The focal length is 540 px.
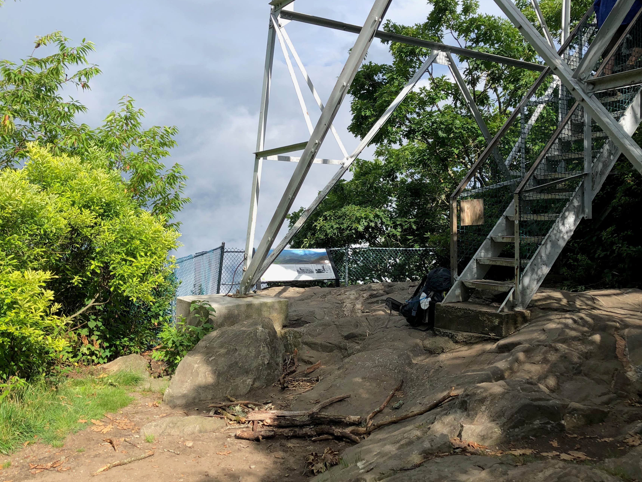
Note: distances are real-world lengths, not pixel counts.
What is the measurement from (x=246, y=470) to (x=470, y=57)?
729 centimetres

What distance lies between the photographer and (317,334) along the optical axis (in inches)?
324

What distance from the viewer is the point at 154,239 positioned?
7.57m

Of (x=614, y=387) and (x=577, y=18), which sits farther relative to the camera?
(x=577, y=18)

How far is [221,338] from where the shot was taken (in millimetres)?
6862

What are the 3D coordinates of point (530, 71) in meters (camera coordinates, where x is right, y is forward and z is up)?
(6.61, 16.73, 5.34)

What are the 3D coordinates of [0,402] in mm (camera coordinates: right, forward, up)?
(-3257, 5578, -1637)

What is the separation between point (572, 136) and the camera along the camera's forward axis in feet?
24.8

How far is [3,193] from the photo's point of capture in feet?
19.3

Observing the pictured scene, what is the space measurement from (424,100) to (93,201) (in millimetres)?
13220

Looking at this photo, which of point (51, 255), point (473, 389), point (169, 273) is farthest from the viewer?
point (169, 273)

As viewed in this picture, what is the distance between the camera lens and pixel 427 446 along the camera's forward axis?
3797 mm

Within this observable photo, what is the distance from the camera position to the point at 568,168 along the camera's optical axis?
786 centimetres

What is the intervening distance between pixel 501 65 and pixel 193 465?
16.7 m

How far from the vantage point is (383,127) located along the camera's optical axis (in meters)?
18.1

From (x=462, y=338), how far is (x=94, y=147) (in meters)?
6.93

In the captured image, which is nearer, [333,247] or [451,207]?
[451,207]

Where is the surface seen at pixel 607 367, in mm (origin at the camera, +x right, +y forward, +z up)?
(2664, 4928, -1172)

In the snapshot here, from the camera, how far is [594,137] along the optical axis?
7300 mm

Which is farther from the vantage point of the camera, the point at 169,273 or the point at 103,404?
the point at 169,273

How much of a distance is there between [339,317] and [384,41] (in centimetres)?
457

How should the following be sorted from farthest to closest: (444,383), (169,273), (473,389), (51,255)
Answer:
(169,273), (51,255), (444,383), (473,389)

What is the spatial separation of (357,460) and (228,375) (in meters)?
2.75
